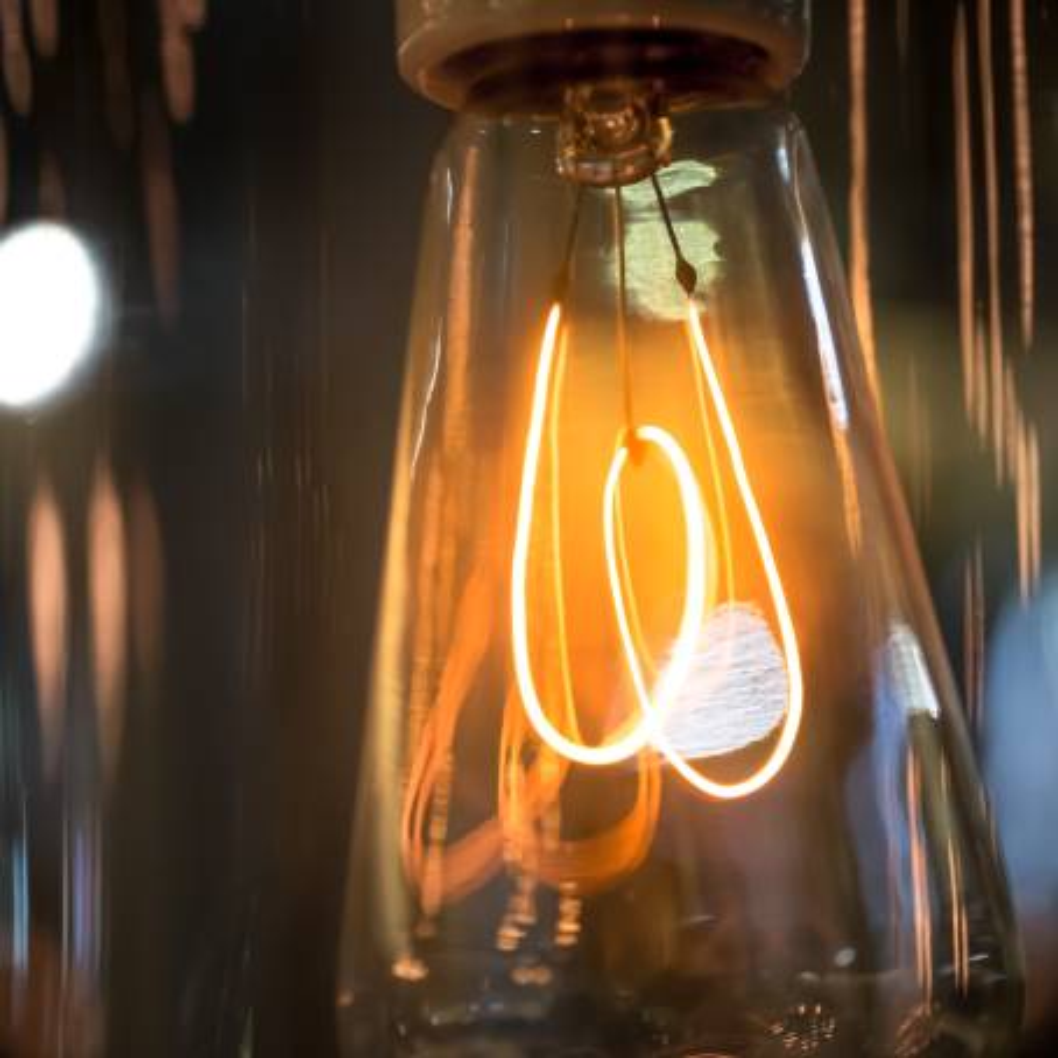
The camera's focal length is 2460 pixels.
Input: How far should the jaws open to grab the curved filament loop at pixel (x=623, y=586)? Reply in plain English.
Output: My estimate is 1.0 inches.
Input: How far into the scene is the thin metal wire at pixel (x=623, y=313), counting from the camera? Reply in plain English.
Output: Maybe 9.1 inches.
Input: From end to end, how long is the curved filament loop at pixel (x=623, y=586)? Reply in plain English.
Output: Maybe 1.8 inches.
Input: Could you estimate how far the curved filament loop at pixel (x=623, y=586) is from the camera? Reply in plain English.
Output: The curved filament loop at pixel (x=623, y=586) sits about 9.0 inches away.
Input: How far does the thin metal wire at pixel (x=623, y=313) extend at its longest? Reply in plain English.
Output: Approximately 1.0 inches.
